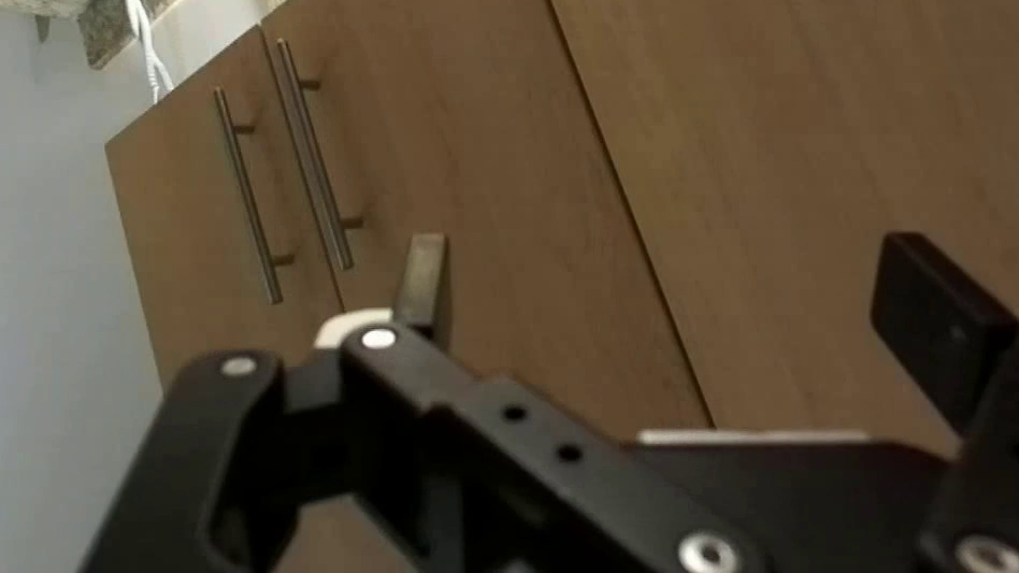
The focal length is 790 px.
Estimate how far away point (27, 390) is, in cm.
157.4
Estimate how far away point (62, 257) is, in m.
1.497
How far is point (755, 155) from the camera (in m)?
0.473
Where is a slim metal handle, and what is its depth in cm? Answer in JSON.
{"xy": [331, 225], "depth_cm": 62.5}
